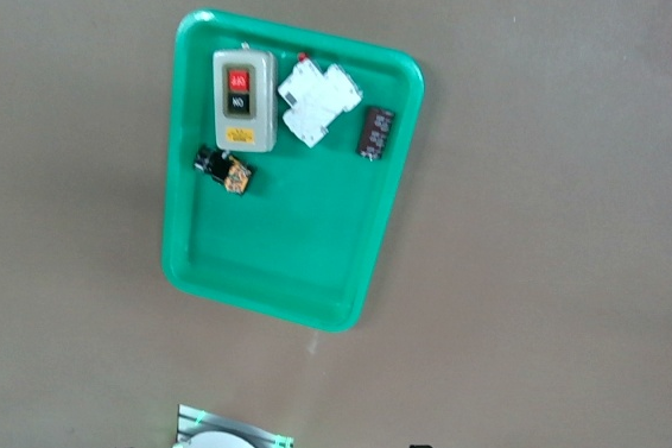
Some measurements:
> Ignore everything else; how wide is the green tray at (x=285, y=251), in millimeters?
262 mm
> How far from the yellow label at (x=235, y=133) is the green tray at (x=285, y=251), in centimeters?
16.3 cm
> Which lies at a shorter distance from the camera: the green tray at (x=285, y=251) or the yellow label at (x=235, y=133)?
the yellow label
